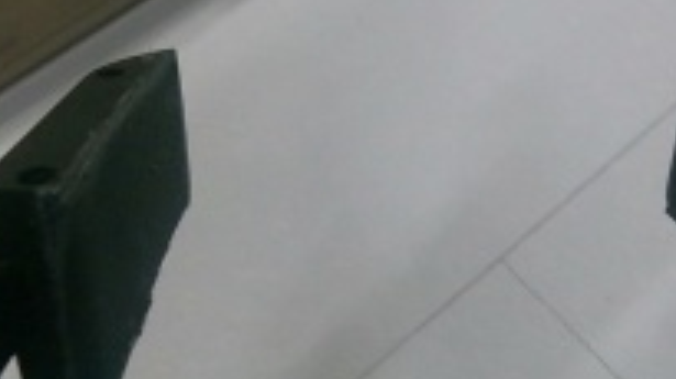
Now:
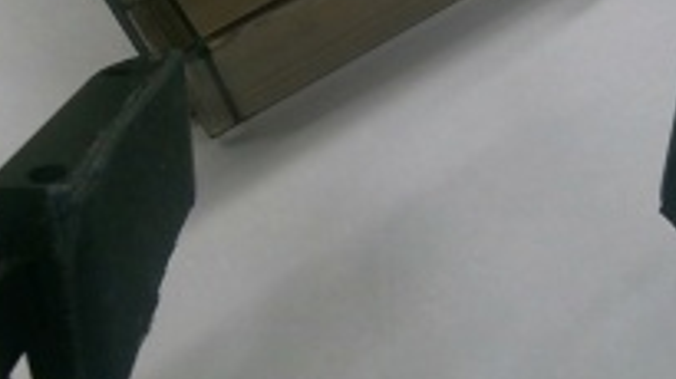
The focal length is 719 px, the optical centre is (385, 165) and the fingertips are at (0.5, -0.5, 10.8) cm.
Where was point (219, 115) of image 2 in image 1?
out of view
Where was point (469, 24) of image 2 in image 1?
[147, 24]
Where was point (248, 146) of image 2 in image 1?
out of view
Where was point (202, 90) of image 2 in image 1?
out of view
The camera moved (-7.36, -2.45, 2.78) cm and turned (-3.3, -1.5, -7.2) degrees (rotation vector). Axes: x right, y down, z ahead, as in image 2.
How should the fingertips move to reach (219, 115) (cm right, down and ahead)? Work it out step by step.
In image 1: out of view, so can't triangulate
Depth by eye ≈ 15.0 cm
Right of the camera = (x − centre x) × depth / focal length = (219 − 385) × 15.0 / 719 = -3.5 cm
Down from the camera = (y − centre y) × depth / focal length = (115 − 165) × 15.0 / 719 = -1.0 cm
From the fingertips = (right, down, depth) − fingertips = (-3.5, -1.0, 15.0) − (0.5, -0.5, 10.8) = (-4.0, -0.5, 4.2) cm
Between the fingers? no
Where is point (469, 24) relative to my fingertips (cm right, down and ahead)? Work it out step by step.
In image 1: (147, 24)
Lens distortion: small
With the camera's turn undone = (147, 24) rotated by (3.3, 1.5, 7.2) degrees = (187, -46)
Shift in x = 187 − 469 = -282 px
Pixels from centre = 187 − 385 = -198 px
Depth = (focal length × move right − pixels from centre × move ahead) / shift = (719 × (-7.36) − (-198) × 2.78) / (-282) = (-5291.84 − (-550.44)) / (-282) = -4741.4 / (-282) = 16.8 cm
Right of the camera = (x − centre x) × depth / focal length = (469 − 385) × 16.8 / 719 = 2.0 cm
Down from the camera = (y − centre y) × depth / focal length = (24 − 165) × 16.8 / 719 = -3.3 cm
From the fingertips = (right, down, depth) − fingertips = (2.0, -3.3, 16.8) − (0.5, -0.5, 10.8) = (1.5, -2.8, 6.0) cm
Between the fingers? no
